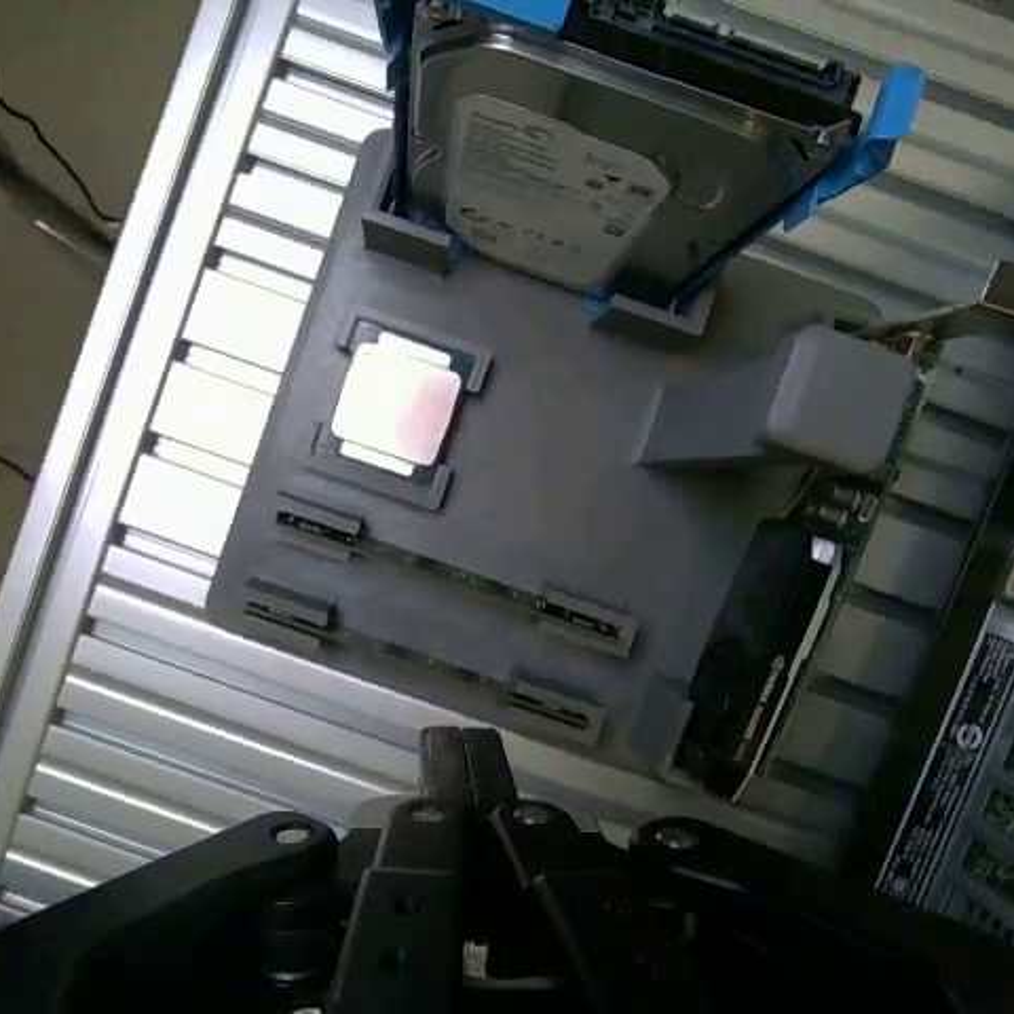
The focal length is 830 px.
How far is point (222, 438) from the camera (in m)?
0.34
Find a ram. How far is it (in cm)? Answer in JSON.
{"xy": [448, 577], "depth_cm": 32.9}
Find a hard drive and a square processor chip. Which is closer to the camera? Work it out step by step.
Hard drive: at (607, 161), depth ≈ 21.4 cm
Square processor chip: at (400, 400), depth ≈ 31.3 cm
Compare the depths: 21.4 < 31.3
Closer to the camera: hard drive
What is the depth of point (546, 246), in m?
0.28
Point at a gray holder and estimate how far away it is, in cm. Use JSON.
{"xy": [607, 529], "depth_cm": 32.7}
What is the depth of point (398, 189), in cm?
28.6
